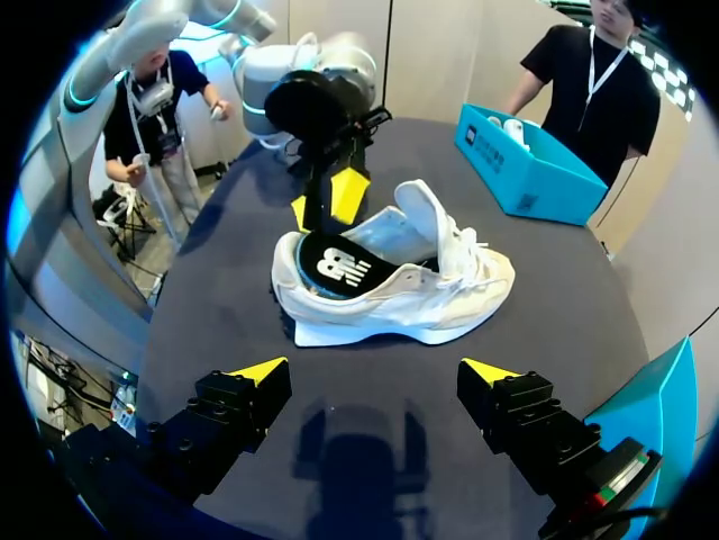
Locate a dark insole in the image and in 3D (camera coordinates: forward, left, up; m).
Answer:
(335, 269), at (0.204, 0.035, 0.006)

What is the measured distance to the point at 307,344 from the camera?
0.251m

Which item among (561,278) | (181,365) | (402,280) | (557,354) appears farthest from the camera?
(561,278)

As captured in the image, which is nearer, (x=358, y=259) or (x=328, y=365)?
(x=358, y=259)

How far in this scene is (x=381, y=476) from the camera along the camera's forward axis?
175 mm

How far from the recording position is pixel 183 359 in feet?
0.732

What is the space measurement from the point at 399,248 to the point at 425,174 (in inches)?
12.45

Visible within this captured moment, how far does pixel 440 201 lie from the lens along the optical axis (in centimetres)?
42.4

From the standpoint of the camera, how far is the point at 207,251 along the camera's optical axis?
0.329 m

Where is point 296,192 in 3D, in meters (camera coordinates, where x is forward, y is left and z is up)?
(0.421, 0.154, 0.162)

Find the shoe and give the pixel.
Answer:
(449, 287)

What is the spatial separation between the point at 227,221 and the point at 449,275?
396 millimetres

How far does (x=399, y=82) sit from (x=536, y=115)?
1.122 m

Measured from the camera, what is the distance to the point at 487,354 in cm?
25.7

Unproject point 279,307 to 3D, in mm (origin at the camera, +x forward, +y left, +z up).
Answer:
(281, 122, -39)

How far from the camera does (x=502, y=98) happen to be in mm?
1236

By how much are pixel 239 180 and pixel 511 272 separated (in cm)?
56.7

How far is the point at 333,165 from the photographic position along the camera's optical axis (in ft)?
0.644

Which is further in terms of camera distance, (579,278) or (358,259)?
(579,278)
